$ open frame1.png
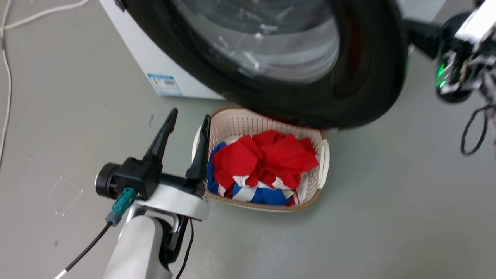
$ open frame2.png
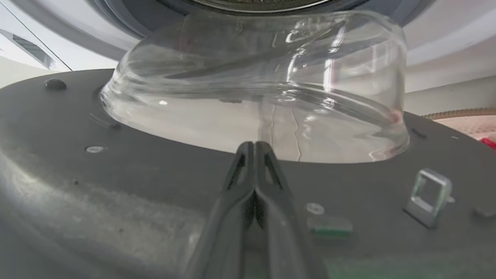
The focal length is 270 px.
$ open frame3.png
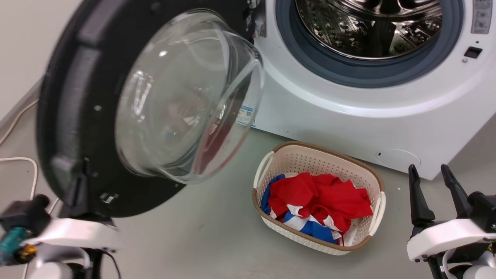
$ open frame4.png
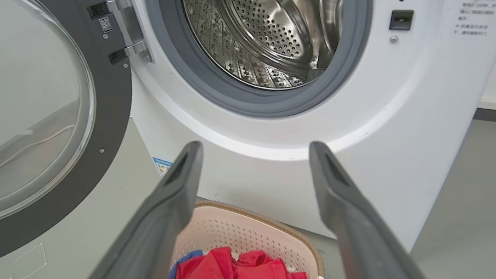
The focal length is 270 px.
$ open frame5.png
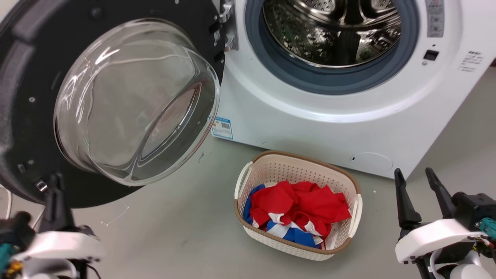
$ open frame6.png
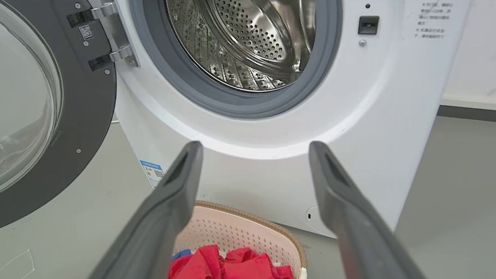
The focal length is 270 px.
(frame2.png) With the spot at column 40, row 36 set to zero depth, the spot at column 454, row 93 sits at 7 inches.
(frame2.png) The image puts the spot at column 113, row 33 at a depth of 14 inches.
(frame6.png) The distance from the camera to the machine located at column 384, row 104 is 14 inches.
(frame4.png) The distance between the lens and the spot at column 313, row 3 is 27 inches.
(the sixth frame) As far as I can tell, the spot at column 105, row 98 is 20 inches from the camera.
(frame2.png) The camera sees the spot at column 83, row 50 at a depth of 15 inches.
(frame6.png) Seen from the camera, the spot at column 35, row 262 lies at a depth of 27 inches.
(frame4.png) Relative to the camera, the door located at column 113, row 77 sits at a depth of 18 inches.
